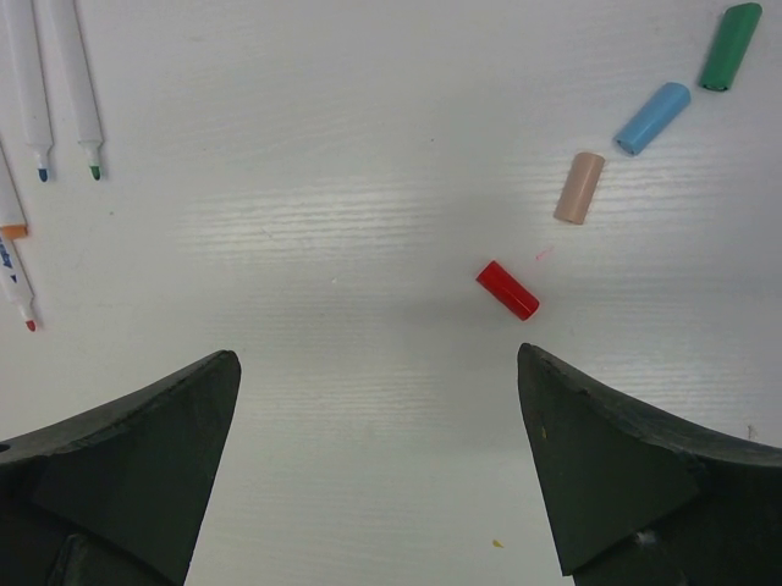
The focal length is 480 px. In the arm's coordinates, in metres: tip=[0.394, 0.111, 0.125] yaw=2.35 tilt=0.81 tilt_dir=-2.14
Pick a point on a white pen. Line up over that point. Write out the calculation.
White pen: at (86, 104)
Going straight down, the gripper lands at: (425, 318)
Error right in the picture ≈ -0.186 m
Error up in the picture ≈ 0.116 m
Picture right, in the arm's axes = (cos(yaw), sin(yaw)) = (cos(2.35), sin(2.35)) = (-0.703, 0.711)
Picture up, in the arm's axes = (-sin(yaw), cos(yaw)) = (-0.711, -0.703)
Move = error right * picture right + error up * picture up = -0.186 * (-0.703, 0.711) + 0.116 * (-0.711, -0.703) = (0.048, -0.214) m
Goal = tip + move = (0.394, 0.111) + (0.048, -0.214) = (0.442, -0.103) m
Length of the move = sqrt(0.048^2 + (-0.214)^2) = 0.219 m
Already lined up (within 0.02 m)? 0.219 >= 0.02, so no
